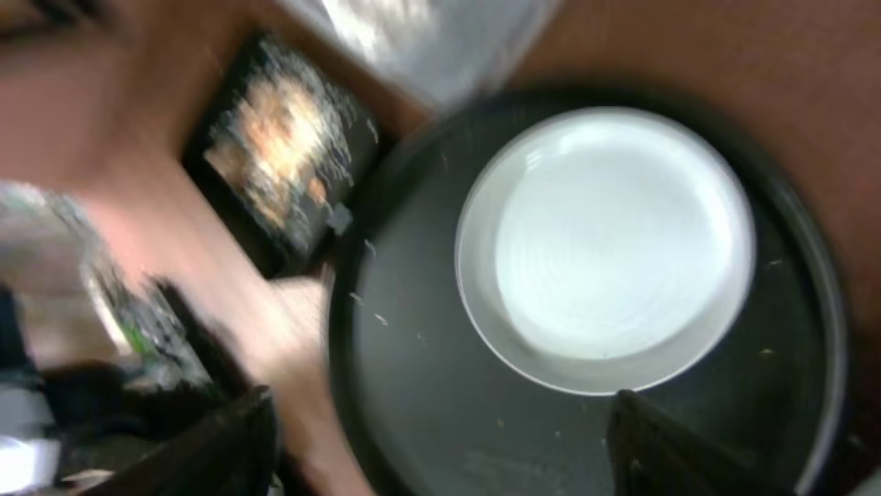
- Horizontal direction for moving the shallow black tray at 460,429 to the pale round plate at 607,243? (left/right)
- Right
- On screen, is the pale round plate at 607,243 positioned down or up compared with the shallow black tray at 460,429?
- Up
